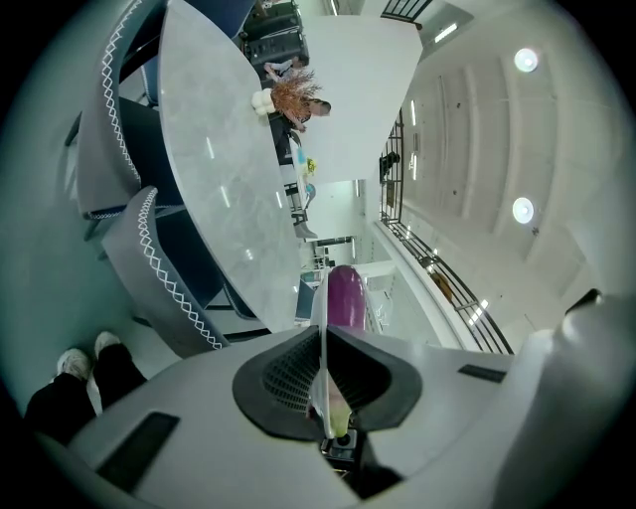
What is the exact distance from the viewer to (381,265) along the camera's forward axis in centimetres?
335.5

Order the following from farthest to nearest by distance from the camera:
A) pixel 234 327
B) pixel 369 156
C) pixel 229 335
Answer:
pixel 369 156 → pixel 234 327 → pixel 229 335

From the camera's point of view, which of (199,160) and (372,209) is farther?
(372,209)

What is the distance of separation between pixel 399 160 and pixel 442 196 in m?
2.67

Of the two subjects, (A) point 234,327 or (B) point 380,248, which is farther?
(B) point 380,248

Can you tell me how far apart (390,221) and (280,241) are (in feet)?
18.13

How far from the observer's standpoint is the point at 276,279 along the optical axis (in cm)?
57.4

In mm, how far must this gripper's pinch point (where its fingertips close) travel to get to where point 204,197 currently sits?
315

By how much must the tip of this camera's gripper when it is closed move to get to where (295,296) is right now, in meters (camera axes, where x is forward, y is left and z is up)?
(0.693, 0.148, -0.194)

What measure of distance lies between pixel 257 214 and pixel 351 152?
3.14 meters

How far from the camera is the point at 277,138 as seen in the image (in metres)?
1.55

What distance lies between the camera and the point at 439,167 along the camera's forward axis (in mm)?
4731

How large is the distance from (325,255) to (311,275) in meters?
3.91

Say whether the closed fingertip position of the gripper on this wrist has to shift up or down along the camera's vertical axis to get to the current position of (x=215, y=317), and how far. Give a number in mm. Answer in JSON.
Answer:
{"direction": "down", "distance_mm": 492}

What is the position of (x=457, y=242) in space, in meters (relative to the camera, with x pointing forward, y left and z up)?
(4.131, -4.705, 0.339)

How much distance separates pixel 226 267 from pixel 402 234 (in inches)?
226.57

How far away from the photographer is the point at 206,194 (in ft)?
0.81

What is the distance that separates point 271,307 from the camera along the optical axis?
0.49 meters

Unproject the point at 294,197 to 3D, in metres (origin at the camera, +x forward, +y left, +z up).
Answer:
(2.921, 0.535, 1.107)

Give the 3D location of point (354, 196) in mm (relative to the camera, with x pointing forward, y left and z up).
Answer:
(5700, -1316, 2211)

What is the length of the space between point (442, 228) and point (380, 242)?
297.4cm

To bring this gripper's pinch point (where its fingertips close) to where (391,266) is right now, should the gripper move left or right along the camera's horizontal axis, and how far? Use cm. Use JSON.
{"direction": "right", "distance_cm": 161.1}

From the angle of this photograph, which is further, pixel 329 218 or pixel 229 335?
pixel 329 218

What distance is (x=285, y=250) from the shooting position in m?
0.74

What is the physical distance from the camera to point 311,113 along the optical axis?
5.129ft

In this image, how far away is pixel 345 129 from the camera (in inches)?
98.95

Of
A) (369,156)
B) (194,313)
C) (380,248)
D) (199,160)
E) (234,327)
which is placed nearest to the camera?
(194,313)
